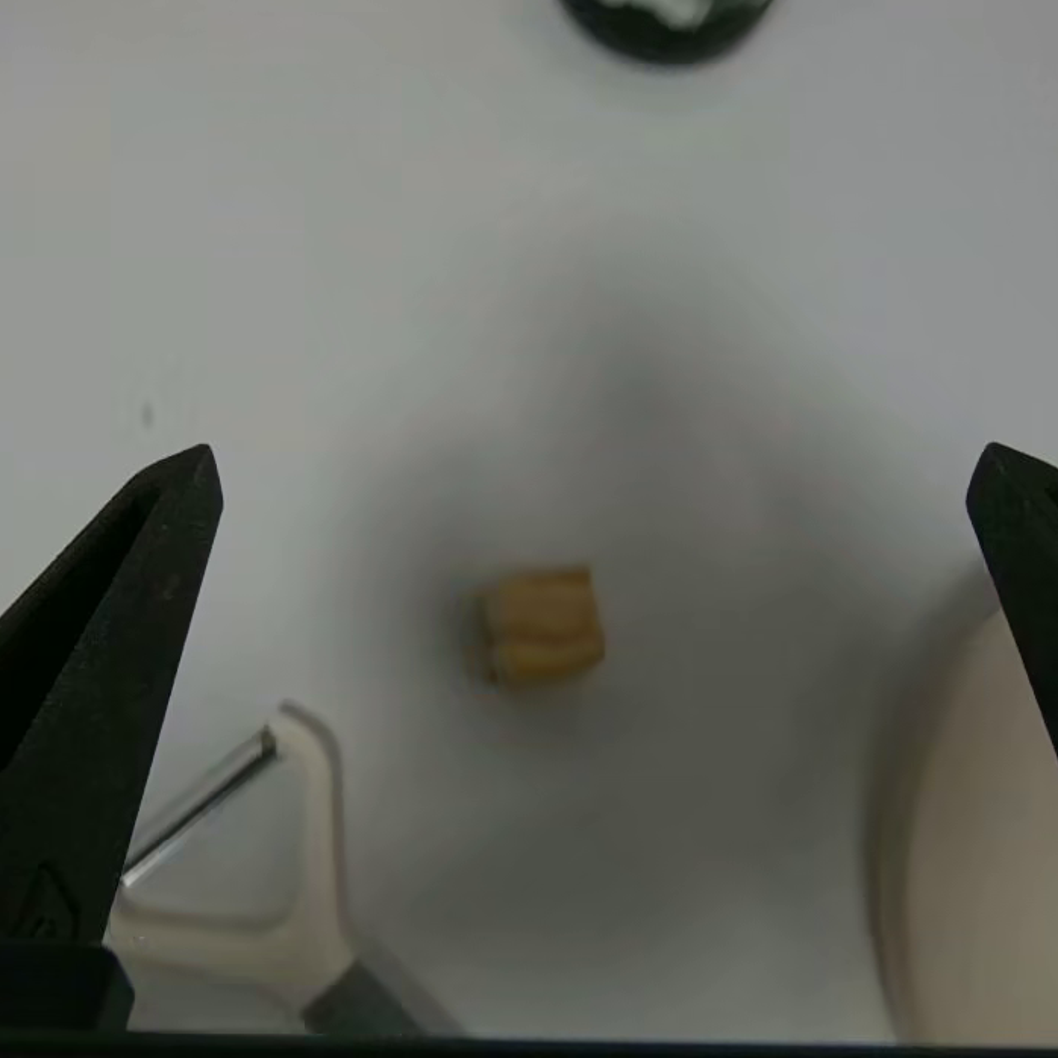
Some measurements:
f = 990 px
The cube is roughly 3.3cm across.
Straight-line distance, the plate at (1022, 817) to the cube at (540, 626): 15.4cm.
